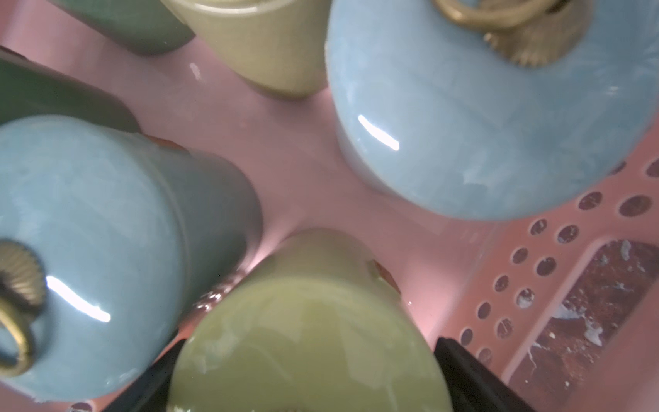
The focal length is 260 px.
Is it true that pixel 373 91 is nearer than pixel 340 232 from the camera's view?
Yes

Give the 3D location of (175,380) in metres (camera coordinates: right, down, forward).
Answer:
(-0.041, 0.044, 0.068)

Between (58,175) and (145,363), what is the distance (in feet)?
0.177

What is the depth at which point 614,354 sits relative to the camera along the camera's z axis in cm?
8.2

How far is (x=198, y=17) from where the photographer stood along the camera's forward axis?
7.3 centimetres

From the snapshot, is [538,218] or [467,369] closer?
[467,369]

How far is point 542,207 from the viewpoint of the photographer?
6.6cm

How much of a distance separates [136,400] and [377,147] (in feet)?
0.280

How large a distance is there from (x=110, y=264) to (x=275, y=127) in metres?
0.105

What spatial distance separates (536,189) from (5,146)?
137mm

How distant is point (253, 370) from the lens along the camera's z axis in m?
0.064

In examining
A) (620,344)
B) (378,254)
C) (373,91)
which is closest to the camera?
(373,91)

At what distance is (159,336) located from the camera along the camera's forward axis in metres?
0.072

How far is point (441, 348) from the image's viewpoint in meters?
0.094

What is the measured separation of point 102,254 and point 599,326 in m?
0.234

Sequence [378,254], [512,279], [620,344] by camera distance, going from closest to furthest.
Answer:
1. [620,344]
2. [512,279]
3. [378,254]

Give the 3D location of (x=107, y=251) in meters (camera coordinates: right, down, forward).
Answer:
(-0.058, 0.011, 0.064)

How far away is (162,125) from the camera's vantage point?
0.152 metres

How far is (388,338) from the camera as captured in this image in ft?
0.219

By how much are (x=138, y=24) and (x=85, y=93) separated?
0.043 m

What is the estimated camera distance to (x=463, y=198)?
0.065 metres

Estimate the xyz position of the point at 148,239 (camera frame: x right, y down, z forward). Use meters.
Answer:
(-0.049, 0.008, 0.067)

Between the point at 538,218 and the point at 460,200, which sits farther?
the point at 538,218
